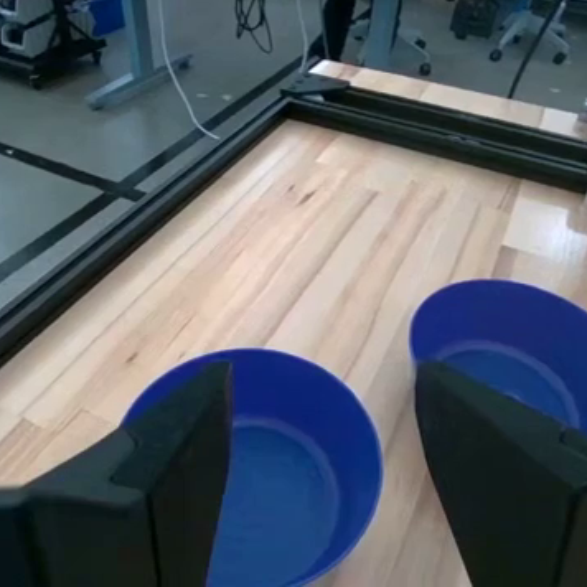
Query: Work out how far left or right the blue bowl at column 276, row 439 is from the claw. (Unit: centimeters) Use signs: + is right.
Result: -1.3
Query: How far is it, along the gripper's heading, from the fingertips to the blue bowl at column 276, row 439? (Unit: centimeters)
Result: 15.0
